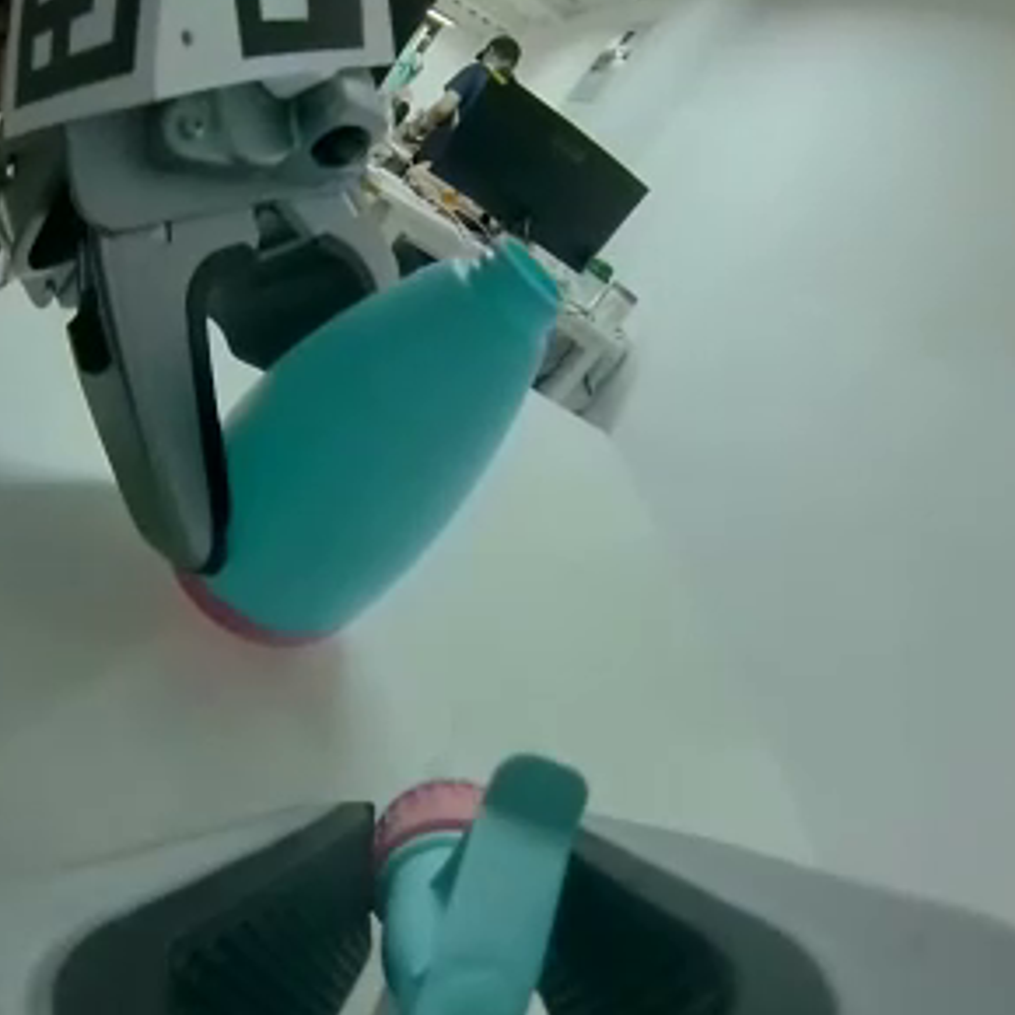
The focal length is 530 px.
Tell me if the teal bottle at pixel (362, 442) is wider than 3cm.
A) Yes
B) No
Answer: A) Yes
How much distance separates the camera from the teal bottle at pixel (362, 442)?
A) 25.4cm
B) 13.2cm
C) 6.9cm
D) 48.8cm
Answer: B) 13.2cm
